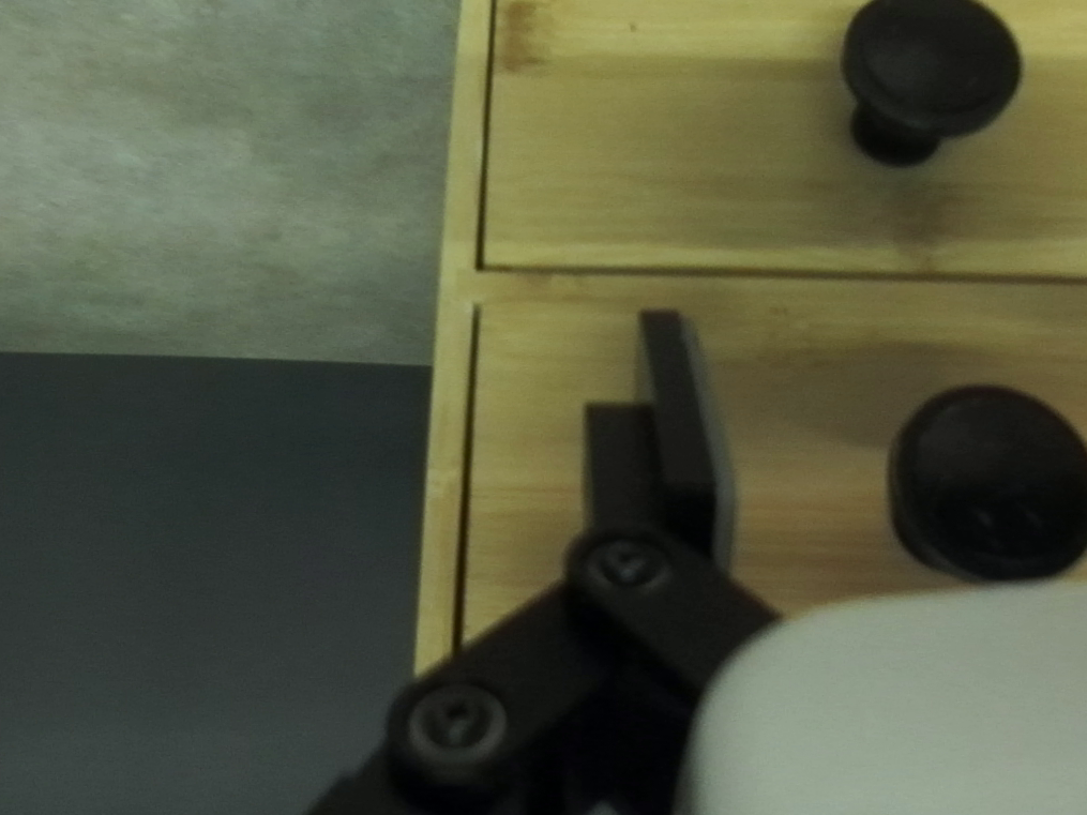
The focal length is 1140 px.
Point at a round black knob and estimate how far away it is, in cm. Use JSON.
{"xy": [934, 61], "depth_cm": 19.8}
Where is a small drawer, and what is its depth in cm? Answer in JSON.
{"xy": [677, 162], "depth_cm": 21.1}
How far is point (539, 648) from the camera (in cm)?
10.4
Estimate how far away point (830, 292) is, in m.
0.199
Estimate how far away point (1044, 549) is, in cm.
15.7
